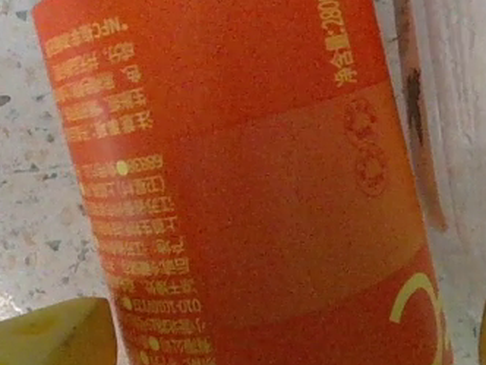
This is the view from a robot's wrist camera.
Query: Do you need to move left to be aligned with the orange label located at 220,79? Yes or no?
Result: yes
